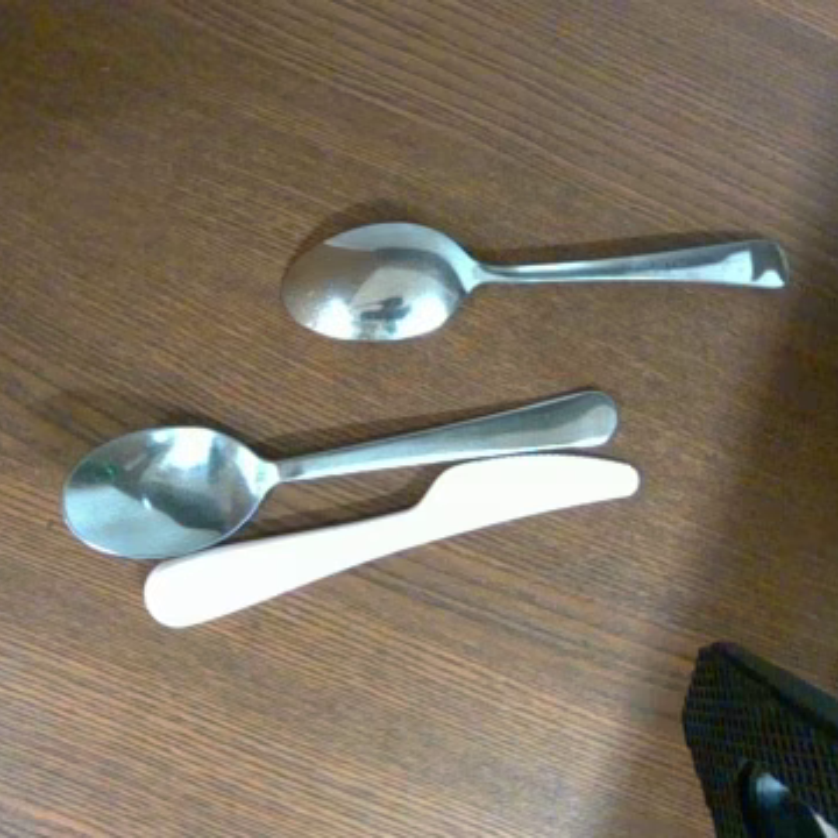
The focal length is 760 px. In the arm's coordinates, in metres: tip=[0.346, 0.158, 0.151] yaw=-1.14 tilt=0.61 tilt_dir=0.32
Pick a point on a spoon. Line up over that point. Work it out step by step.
Spoon: at (375, 287)
Where the gripper would land: (293, 592)
Offset right in the image ≈ 0.027 m
Offset up in the image ≈ 0.106 m
Image right, in the arm's axes = (cos(yaw), sin(yaw)) = (cos(-1.14), sin(-1.14)) = (0.418, -0.909)
Image up, in the arm's axes = (-sin(yaw), cos(yaw)) = (0.909, 0.418)
Move = offset right × image right + offset up × image up = 0.027 × (0.418, -0.909) + 0.106 × (0.909, 0.418) = (0.108, 0.020) m
New position = tip + move = (0.346, 0.158) + (0.108, 0.020) = (0.454, 0.178) m
Distance to move = √(0.108² + 0.020²) = 0.110 m
Lined up before the move (within 0.02 m)? 0.110 ≥ 0.02, so no
